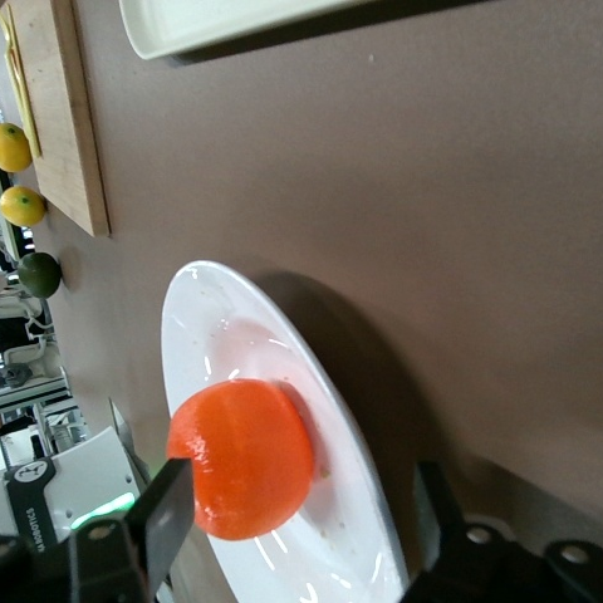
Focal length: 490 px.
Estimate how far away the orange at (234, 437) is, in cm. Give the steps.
Actual size: about 6.8 cm
Opposite edges: (214, 386), (272, 529)
Size in the image = sqrt((272 - 214)^2 + (529 - 386)^2) = 154 px
Depth = focal length * actual size / size in the image = 490 * 6.8 / 154 = 21.6 cm
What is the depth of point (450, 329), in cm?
15.2
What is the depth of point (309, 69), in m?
0.18
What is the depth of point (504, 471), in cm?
14.7
